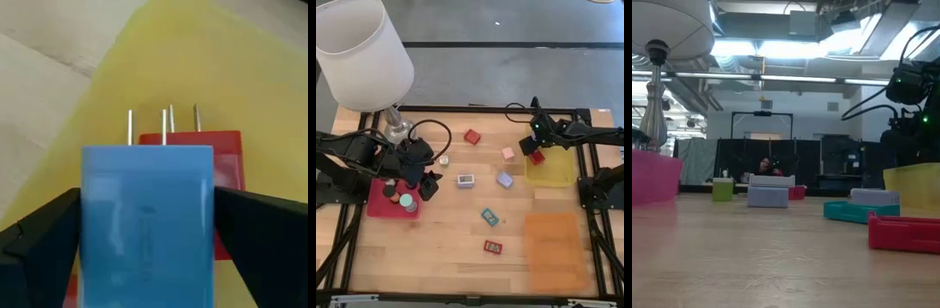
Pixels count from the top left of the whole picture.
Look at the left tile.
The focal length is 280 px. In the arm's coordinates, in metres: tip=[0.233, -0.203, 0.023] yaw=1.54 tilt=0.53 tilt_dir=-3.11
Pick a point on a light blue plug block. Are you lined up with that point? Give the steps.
Light blue plug block: pixel (145, 213)
Going straight down, the gripper lands at: (150, 200)
Offset right in the picture ≈ -0.003 m
Offset up in the picture ≈ -0.004 m
Picture right, in the arm's axes = (cos(yaw), sin(yaw)) = (cos(1.54), sin(1.54)) = (0.031, 1.000)
Picture up, in the arm's axes = (-sin(yaw), cos(yaw)) = (-1.000, 0.031)
Move = offset right × picture right + offset up × picture up = -0.003 × (0.031, 1.000) + (-0.004) × (-1.000, 0.031) = (0.004, -0.003) m
Target = tip + move = (0.233, -0.203) + (0.004, -0.003) = (0.237, -0.206) m
Length of the move = √(0.004² + (-0.003)²) = 0.005 m
Lined up (within 0.02 m)? 0.005 < 0.02, so yes
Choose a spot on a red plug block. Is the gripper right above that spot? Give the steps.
Red plug block: pixel (228, 158)
Going straight down, the gripper lands at: (150, 200)
Offset right in the picture ≈ 0.032 m
Offset up in the picture ≈ 0.017 m
Picture right, in the arm's axes = (cos(yaw), sin(yaw)) = (cos(1.54), sin(1.54)) = (0.031, 1.000)
Picture up, in the arm's axes = (-sin(yaw), cos(yaw)) = (-1.000, 0.031)
Move = offset right × picture right + offset up × picture up = 0.032 × (0.031, 1.000) + 0.017 × (-1.000, 0.031) = (-0.016, 0.033) m
Target = tip + move = (0.233, -0.203) + (-0.016, 0.033) = (0.217, -0.170) m
Length of the move = √((-0.016)² + 0.033²) = 0.037 m
Lined up (within 0.02 m)? 0.037 ≥ 0.02, so no
